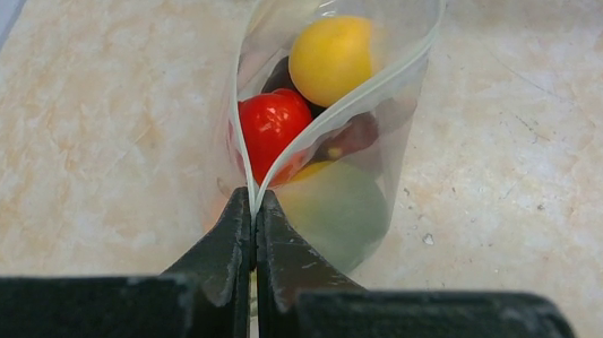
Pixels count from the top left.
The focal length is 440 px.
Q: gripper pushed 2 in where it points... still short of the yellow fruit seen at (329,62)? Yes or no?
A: yes
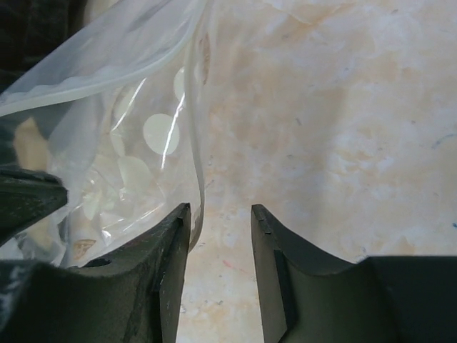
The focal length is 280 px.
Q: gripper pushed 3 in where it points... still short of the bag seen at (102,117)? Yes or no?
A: yes
